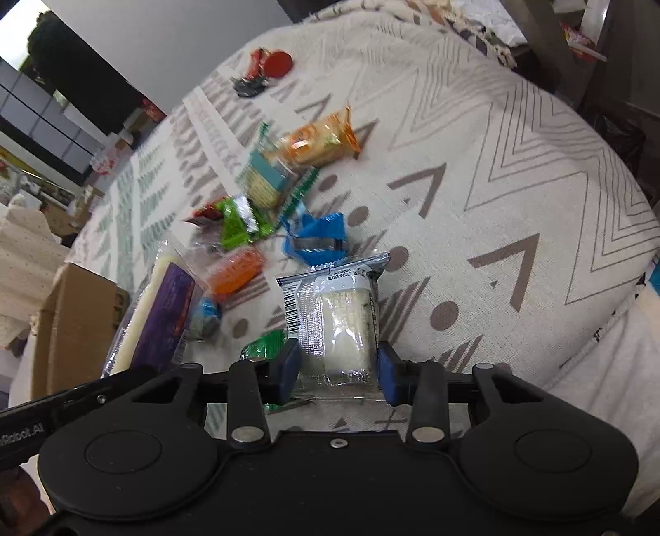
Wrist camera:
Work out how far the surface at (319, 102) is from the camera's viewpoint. Approximately 0.296 metres.
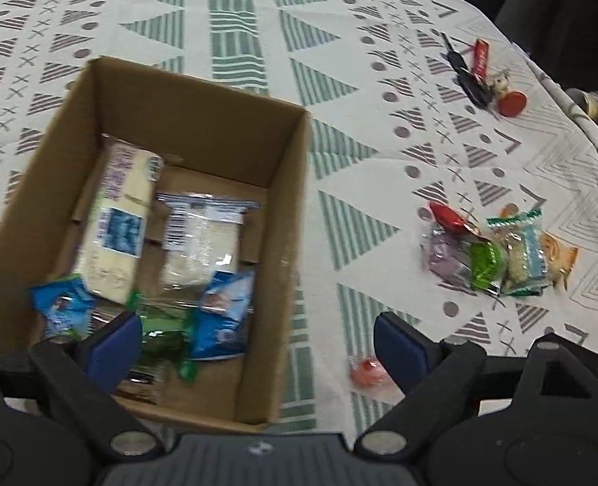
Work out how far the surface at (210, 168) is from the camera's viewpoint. Approximately 0.327 metres.
